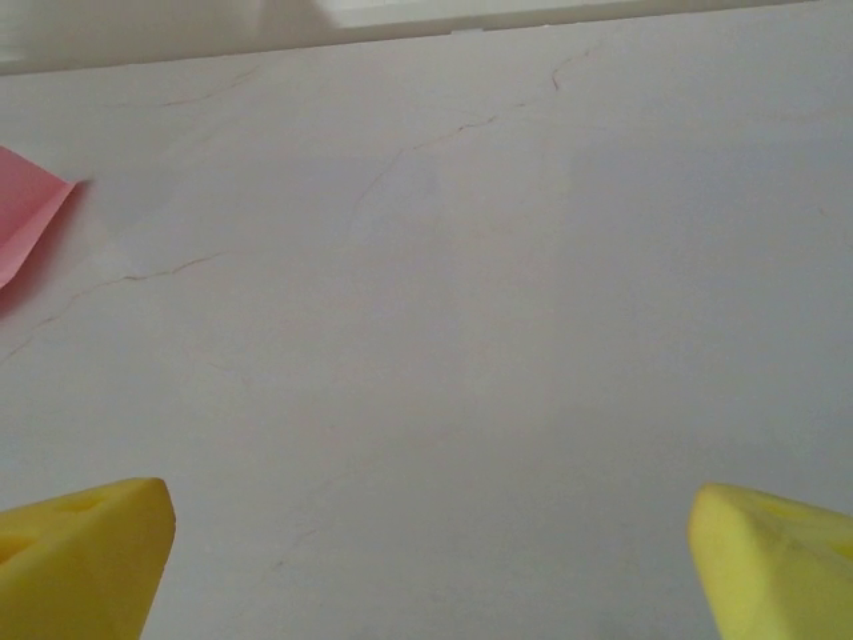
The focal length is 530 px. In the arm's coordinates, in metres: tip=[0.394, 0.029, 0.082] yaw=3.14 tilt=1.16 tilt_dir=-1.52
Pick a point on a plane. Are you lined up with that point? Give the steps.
Plane: pixel (29, 224)
Going straight down, the gripper lands at: (460, 593)
Gap right in the picture ~ -0.232 m
Gap up in the picture ~ 0.188 m
Picture right, in the arm's axes = (cos(yaw), sin(yaw)) = (cos(3.14), sin(3.14)) = (-1.000, 0.002)
Picture up, in the arm's axes = (-sin(yaw), cos(yaw)) = (-0.002, -1.000)
Move = gap right * picture right + gap up * picture up = -0.232 * (-1.000, 0.002) + 0.188 * (-0.002, -1.000) = (0.232, -0.188) m
New position = tip + move = (0.394, 0.029) + (0.232, -0.188) = (0.626, -0.159) m
Length of the move = sqrt(0.232**2 + (-0.188)**2) = 0.299 m
Lined up (within 0.02 m)? 0.299 >= 0.02, so no
